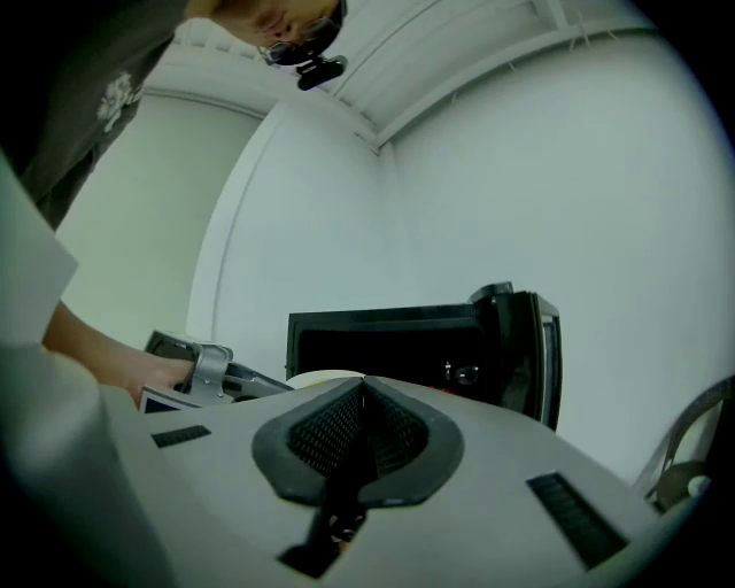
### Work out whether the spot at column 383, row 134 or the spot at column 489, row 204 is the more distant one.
The spot at column 383, row 134

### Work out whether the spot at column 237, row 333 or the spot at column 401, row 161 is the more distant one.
The spot at column 401, row 161

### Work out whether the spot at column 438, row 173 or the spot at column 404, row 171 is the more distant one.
The spot at column 404, row 171

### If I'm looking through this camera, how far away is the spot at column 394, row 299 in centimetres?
111.5 centimetres

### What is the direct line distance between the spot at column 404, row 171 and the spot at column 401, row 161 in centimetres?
14.3 centimetres

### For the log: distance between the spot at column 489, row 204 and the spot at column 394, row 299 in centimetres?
77.8 centimetres

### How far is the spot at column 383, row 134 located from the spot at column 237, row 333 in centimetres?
185.7 centimetres

